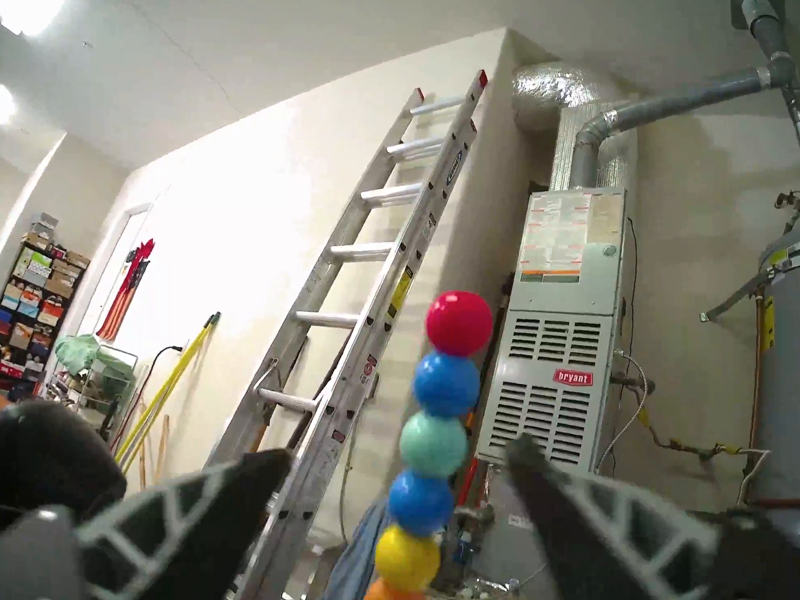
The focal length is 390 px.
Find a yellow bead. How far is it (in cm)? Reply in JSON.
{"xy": [407, 558], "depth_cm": 9.5}
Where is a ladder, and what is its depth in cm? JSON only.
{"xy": [334, 407], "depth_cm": 112.4}
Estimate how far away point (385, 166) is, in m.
1.762
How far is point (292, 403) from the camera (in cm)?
122.5
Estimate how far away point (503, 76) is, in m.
1.849
